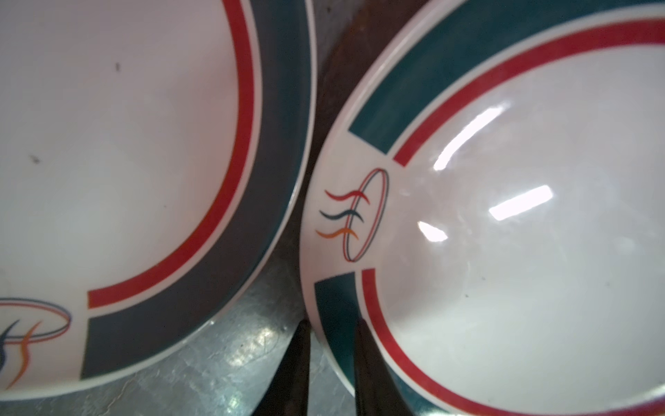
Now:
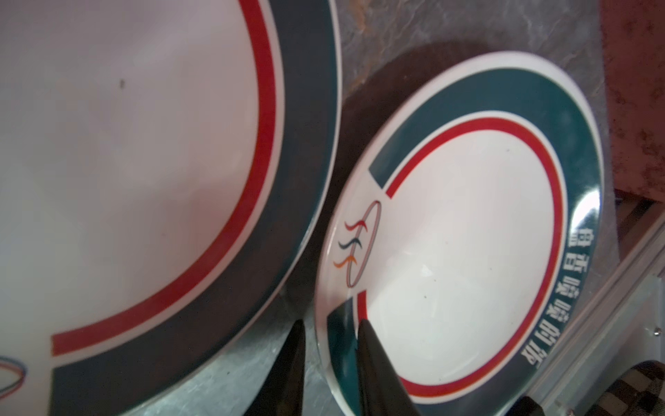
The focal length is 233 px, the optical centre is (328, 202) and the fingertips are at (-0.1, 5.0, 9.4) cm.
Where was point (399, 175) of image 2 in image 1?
[414, 137]
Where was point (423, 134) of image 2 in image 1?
[442, 82]
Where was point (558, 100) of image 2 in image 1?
out of view
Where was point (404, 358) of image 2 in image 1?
[432, 359]
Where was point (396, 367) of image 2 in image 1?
[420, 367]
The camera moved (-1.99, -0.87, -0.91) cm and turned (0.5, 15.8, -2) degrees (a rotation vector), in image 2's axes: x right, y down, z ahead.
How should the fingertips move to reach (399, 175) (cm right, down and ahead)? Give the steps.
Same point in image 1: (414, 137)
Lens distortion: small
Without the rotation = (414, 137) rotated by (-0.5, -15.8, 2) degrees = (348, 145)
Shift in x = 348 - 399 = -51 px
Pixels from centre = 348 - 328 = 20 px
Depth = (focal length * move right - pixels from centre * move ahead) / shift = (233 * (-1.99) - 20 * (-0.91)) / (-51) = (-463.67 - (-18.2)) / (-51) = -445.47 / (-51) = 8.7 cm
Right of the camera = (x - centre x) * depth / focal length = (399 - 328) * 8.7 / 233 = 2.7 cm
Down from the camera = (y - centre y) * depth / focal length = (175 - 202) * 8.7 / 233 = -1.0 cm
From the fingertips = (right, down, depth) - fingertips = (2.7, -1.0, 8.7) - (-0.1, 5.0, 9.4) = (2.8, -6.0, -0.7) cm
Between the fingers? no
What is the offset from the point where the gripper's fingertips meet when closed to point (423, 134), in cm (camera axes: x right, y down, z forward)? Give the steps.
Same point in image 1: (442, 82)
Lens distortion: small
Without the rotation = (442, 82) rotated by (-0.5, -15.8, 2) degrees = (374, 98)
Shift in x = 374 - 423 = -49 px
Pixels from centre = 374 - 328 = 46 px
Depth = (focal length * move right - pixels from centre * move ahead) / shift = (233 * (-1.99) - 46 * (-0.91)) / (-49) = (-463.67 - (-41.86)) / (-49) = -421.81 / (-49) = 8.6 cm
Right of the camera ≈ 3.5 cm
Down from the camera ≈ -2.3 cm
From the fingertips = (right, down, depth) - fingertips = (3.5, -2.3, 8.6) - (-0.1, 5.0, 9.4) = (3.6, -7.3, -0.8) cm
Between the fingers? no
